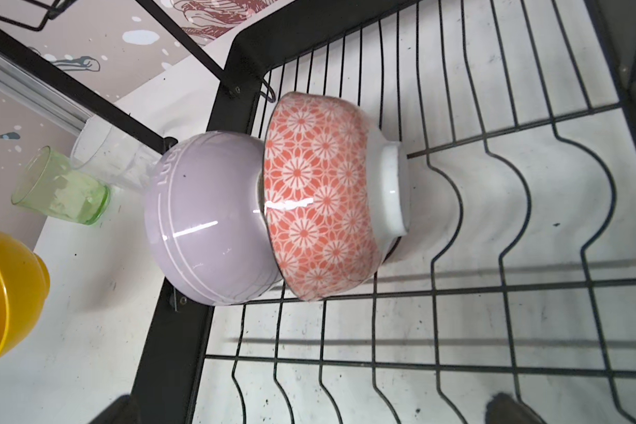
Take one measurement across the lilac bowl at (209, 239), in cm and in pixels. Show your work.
True size ≈ 10.2 cm
Edges: (198, 135), (219, 304)
Apparent size = √((219 - 198)² + (304 - 135)²) = 170 px
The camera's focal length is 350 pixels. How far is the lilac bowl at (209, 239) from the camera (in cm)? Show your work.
Depth = focal length × true size / apparent size = 350 × 10.2 / 170 = 21.0 cm
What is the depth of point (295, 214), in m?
0.165
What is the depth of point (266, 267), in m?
0.217
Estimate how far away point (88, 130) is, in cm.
69.8
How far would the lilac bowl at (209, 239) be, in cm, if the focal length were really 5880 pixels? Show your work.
Depth = focal length × true size / apparent size = 5880 × 10.2 / 170 = 352.8 cm
